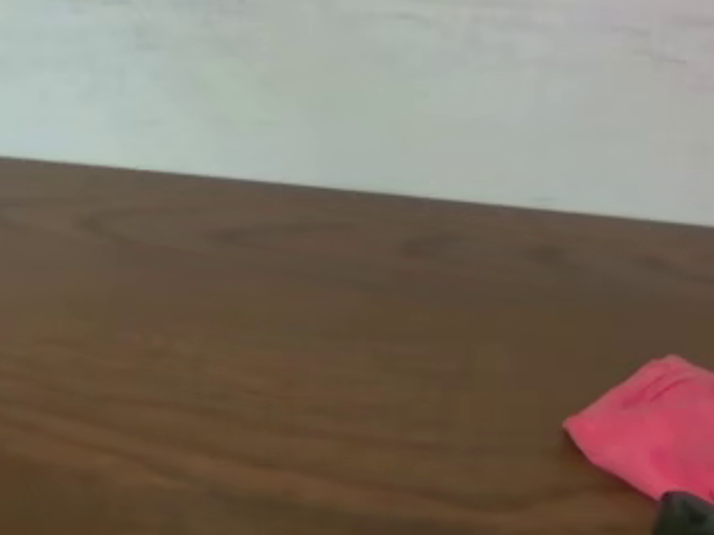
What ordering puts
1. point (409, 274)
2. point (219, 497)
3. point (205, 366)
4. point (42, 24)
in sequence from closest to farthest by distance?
point (219, 497)
point (205, 366)
point (409, 274)
point (42, 24)

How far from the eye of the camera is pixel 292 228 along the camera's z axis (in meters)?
0.549

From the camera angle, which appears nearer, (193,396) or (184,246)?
(193,396)

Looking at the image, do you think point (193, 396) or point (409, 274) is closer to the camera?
point (193, 396)

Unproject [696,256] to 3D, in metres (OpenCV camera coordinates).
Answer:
(0.244, -0.008, 0.568)

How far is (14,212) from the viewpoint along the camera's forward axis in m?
0.534

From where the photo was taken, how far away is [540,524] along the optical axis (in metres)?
0.325

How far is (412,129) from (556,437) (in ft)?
0.914

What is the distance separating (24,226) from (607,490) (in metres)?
0.413

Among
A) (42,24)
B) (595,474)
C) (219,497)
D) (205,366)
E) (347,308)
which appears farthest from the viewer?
(42,24)

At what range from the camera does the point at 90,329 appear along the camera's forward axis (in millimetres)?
415

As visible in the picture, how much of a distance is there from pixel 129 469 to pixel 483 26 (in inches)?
15.04

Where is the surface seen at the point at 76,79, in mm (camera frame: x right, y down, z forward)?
(-225, -151, 580)

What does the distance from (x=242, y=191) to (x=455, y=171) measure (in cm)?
16.9

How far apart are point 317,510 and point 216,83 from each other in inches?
14.42

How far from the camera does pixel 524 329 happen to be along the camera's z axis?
459 millimetres

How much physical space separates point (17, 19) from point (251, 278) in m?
0.293

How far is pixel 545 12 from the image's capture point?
52.5cm

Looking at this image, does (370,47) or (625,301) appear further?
(370,47)

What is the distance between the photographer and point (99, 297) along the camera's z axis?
445mm

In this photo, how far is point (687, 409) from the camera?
37.1cm

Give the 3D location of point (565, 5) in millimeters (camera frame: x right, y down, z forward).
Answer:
(139, -176, 523)

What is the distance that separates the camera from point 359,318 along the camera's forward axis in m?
0.454
